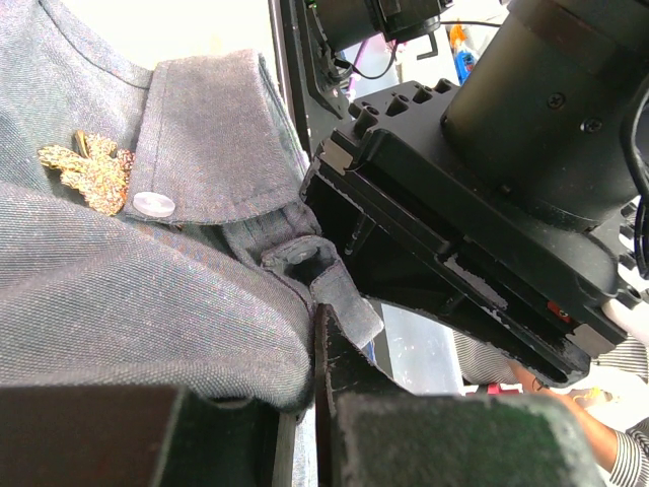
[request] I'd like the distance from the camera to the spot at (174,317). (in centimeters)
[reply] 9.4 cm
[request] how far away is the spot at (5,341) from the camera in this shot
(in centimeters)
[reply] 8.0 cm
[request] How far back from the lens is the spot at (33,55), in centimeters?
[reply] 12.5 cm
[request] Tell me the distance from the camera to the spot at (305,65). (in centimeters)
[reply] 37.9 cm
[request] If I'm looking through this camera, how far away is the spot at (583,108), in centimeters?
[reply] 8.8 cm
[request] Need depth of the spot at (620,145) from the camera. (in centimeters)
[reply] 9.0 cm
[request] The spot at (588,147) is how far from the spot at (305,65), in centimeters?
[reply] 33.6 cm
